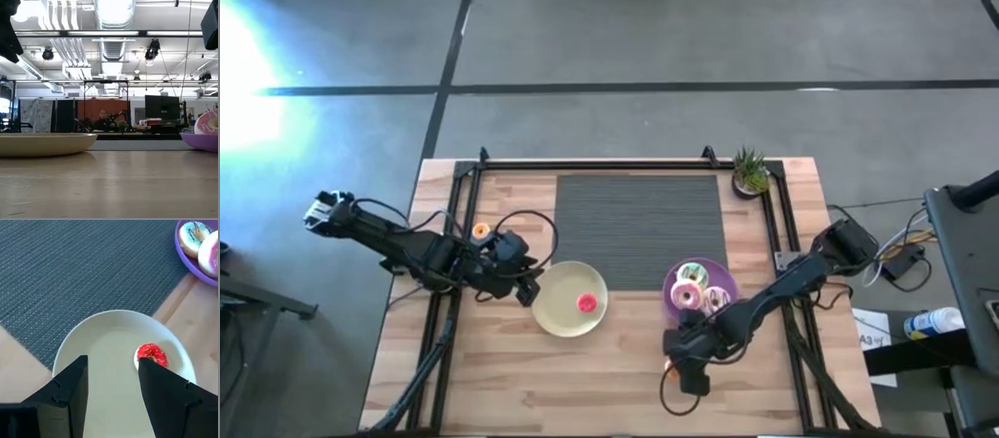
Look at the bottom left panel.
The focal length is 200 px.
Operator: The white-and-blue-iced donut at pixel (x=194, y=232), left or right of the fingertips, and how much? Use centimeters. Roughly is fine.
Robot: right: 18
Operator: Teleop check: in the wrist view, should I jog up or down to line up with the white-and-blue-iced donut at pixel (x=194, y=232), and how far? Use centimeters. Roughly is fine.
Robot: up: 11
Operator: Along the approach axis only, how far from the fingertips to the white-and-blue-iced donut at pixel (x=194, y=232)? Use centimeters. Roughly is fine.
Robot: 34
